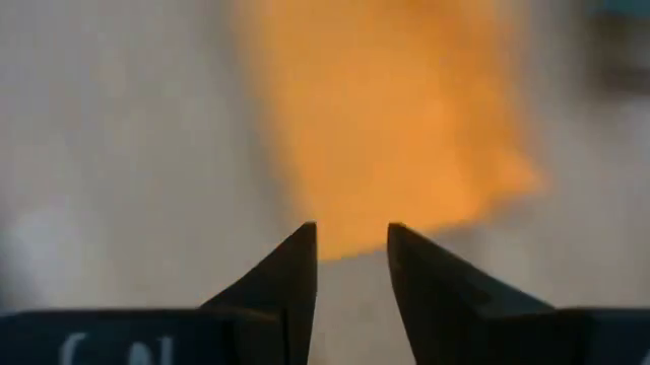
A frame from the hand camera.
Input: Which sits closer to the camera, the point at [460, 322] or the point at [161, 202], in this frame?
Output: I'd say the point at [460, 322].
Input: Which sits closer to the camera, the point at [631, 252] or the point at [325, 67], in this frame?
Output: I'd say the point at [325, 67].
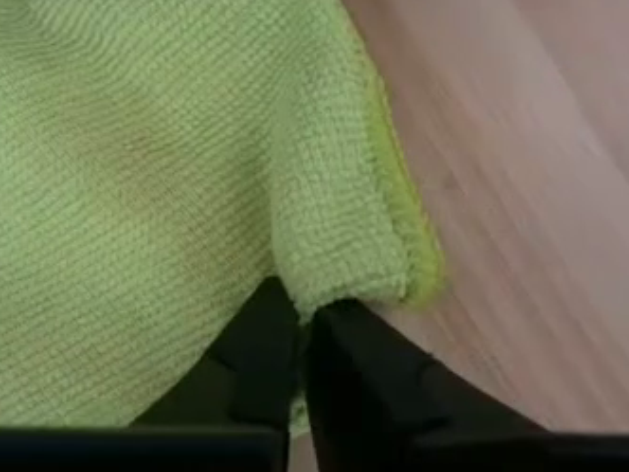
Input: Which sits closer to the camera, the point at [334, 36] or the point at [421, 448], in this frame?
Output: I'd say the point at [421, 448].
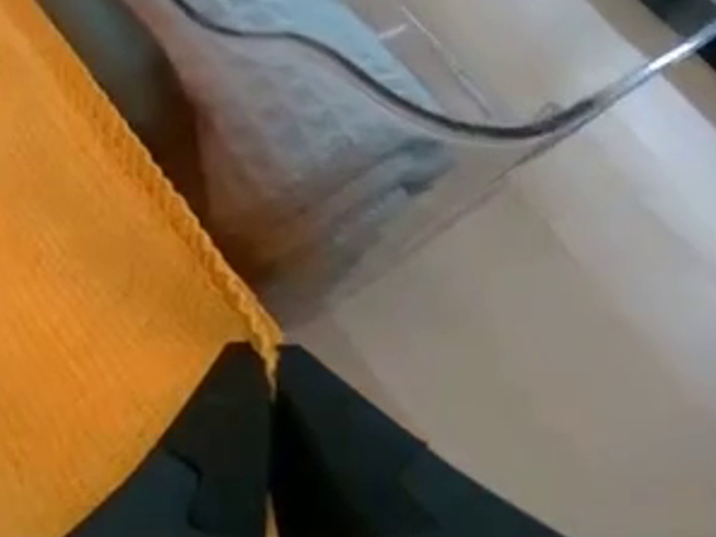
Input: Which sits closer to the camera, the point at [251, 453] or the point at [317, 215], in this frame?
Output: I'd say the point at [251, 453].
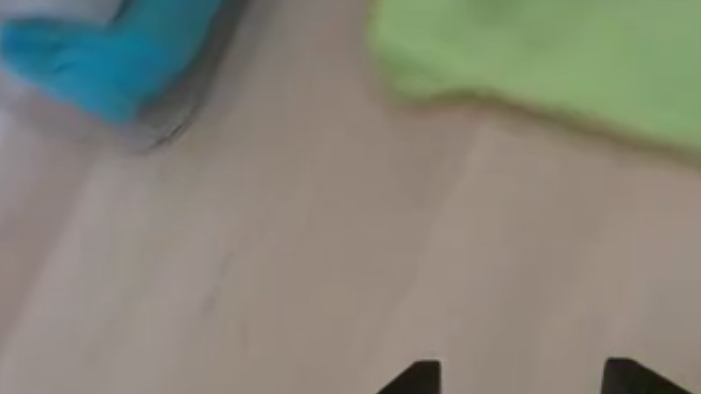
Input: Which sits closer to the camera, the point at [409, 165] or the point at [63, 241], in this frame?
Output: I'd say the point at [409, 165].
